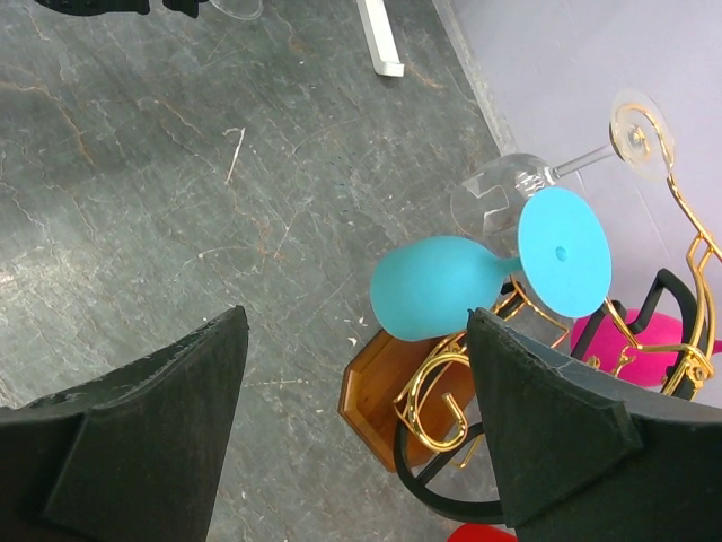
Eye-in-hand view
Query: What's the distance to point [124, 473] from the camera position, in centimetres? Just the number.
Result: 7.1
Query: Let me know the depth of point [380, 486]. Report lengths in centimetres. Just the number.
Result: 45.3
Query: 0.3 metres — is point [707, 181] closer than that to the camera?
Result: No.
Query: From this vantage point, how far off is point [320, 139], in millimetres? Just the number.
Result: 509
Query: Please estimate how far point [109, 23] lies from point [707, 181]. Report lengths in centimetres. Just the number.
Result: 63.9
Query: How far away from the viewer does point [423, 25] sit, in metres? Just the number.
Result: 0.635
